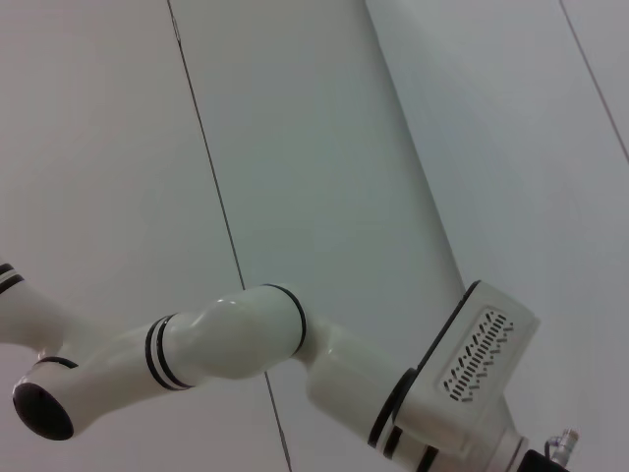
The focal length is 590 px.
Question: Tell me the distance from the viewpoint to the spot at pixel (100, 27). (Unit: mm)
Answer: 1058 millimeters

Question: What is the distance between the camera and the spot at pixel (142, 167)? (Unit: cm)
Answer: 100.8 centimeters

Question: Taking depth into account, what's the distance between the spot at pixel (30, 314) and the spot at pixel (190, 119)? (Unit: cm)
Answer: 58.5 centimeters

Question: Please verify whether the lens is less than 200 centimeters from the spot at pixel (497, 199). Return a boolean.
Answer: true

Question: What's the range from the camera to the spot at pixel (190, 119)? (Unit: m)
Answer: 1.048 meters

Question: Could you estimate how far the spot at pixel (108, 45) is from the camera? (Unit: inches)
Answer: 41.4 inches

